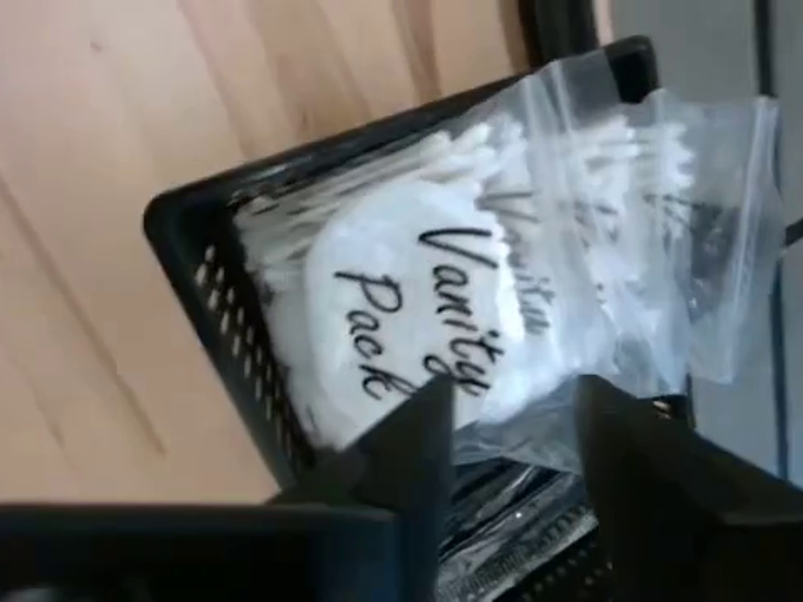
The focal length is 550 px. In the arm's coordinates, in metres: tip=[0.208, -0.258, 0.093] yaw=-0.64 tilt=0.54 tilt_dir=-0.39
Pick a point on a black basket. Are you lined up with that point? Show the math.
Black basket: pixel (191, 234)
Spot straight below the gripper: (425, 341)
Gap right in the image ~ -0.053 m
Gap up in the image ~ 0.029 m
Image right, in the arm's axes = (cos(yaw), sin(yaw)) = (cos(-0.64), sin(-0.64)) = (0.802, -0.597)
Image up, in the arm's axes = (-sin(yaw), cos(yaw)) = (0.597, 0.802)
Move = gap right * image right + gap up * image up = -0.053 * (0.802, -0.597) + 0.029 * (0.597, 0.802) = (-0.025, 0.055) m
Target = tip + move = (0.208, -0.258) + (-0.025, 0.055) = (0.183, -0.203) m
Distance to move = sqrt((-0.025)**2 + 0.055**2) = 0.060 m
Lined up (within 0.02 m)? 0.060 >= 0.02, so no
